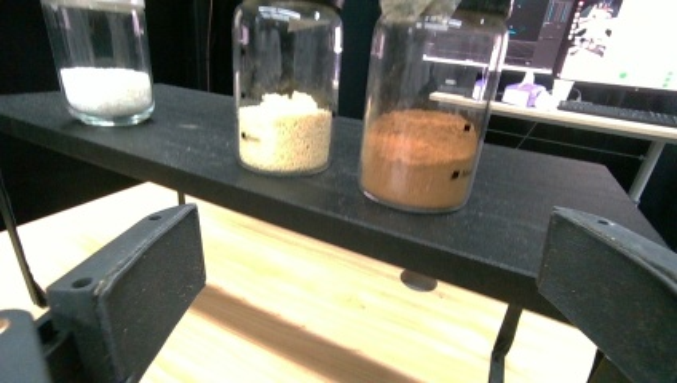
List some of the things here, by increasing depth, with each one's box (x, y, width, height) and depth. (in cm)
- glass jar: [359, 0, 150, 212], 14.0 cm
- glass jar: [233, 0, 109, 176], 16.5 cm
- glass jar: [42, 0, 113, 126], 22.9 cm
- white desk: [431, 93, 246, 111], 110.2 cm
- black keyboard: [557, 101, 120, 27], 122.9 cm
- purple tissue box: [501, 83, 45, 24], 127.2 cm
- computer monitor: [556, 0, 121, 91], 133.8 cm
- white cup: [551, 78, 24, 26], 145.4 cm
- computer monitor: [503, 0, 73, 75], 148.6 cm

